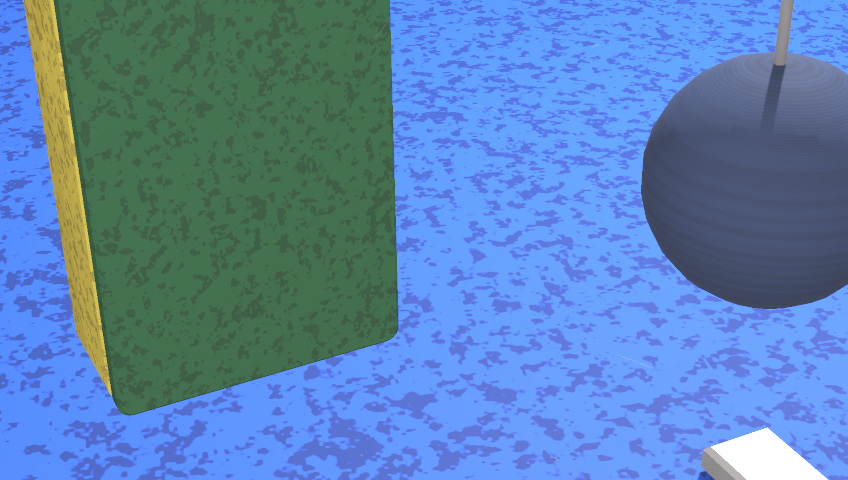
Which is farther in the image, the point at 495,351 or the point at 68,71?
the point at 495,351

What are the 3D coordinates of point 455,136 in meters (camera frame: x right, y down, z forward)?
(0.018, -0.058, 0.800)

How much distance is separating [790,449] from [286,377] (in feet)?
0.671

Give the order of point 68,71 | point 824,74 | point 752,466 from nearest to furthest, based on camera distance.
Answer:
point 68,71
point 824,74
point 752,466

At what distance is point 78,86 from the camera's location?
0.276 meters

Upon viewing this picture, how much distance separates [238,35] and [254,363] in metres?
0.078

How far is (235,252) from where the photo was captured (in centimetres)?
30.9

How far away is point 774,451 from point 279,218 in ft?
0.938

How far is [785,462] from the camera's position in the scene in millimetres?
526

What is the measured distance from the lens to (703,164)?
0.350m

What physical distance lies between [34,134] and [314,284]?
1.729 ft

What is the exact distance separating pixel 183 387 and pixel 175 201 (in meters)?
0.046

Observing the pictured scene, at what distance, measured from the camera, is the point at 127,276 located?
0.299 metres

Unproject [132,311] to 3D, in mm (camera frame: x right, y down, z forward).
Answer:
(-62, 15, 303)

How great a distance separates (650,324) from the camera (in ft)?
2.066

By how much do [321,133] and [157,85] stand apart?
1.53 inches

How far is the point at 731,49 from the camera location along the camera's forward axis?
910 mm

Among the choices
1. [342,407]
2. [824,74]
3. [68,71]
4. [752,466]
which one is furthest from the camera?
[342,407]

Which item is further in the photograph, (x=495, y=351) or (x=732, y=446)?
(x=495, y=351)

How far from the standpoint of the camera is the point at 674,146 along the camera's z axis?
0.358 m

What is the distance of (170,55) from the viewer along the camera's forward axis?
0.924ft

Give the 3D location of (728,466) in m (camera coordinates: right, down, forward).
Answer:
(0.111, 0.083, 0.525)
